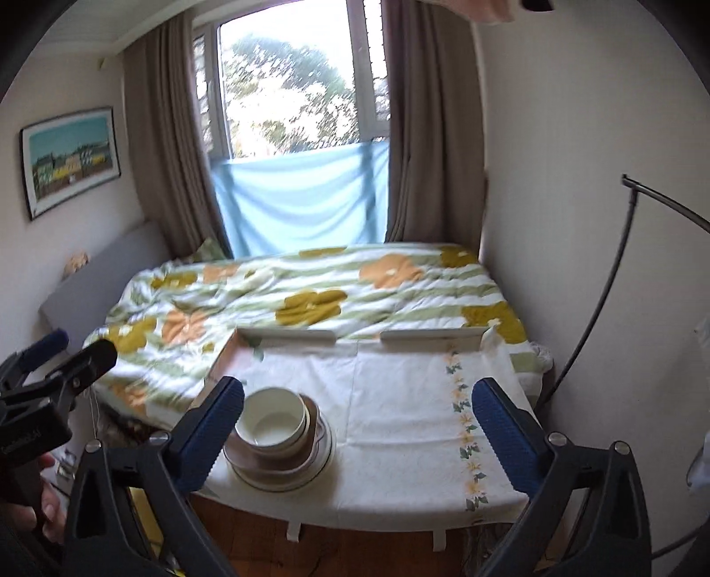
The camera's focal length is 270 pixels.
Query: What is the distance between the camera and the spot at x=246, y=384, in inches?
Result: 21.6
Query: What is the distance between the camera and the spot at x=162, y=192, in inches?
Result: 55.1
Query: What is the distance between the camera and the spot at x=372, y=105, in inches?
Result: 52.9
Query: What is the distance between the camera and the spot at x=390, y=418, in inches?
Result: 18.2
